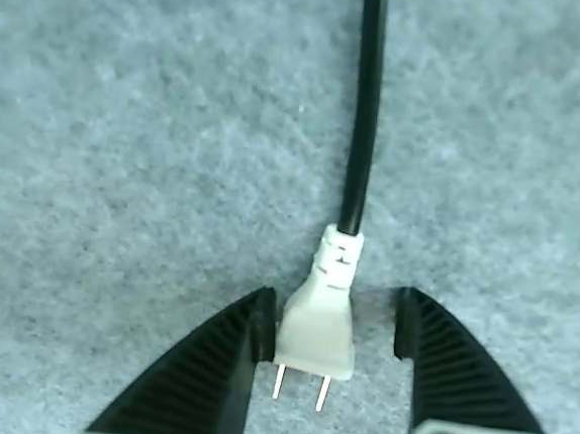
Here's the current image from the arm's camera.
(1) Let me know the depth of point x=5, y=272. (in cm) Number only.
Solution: 15.1
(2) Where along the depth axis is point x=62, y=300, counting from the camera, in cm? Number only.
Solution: 15.2
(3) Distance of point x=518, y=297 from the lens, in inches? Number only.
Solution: 4.9
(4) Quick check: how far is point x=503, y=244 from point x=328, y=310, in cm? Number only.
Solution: 5.0
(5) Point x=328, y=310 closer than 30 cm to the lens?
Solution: Yes
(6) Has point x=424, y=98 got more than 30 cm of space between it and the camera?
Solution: No
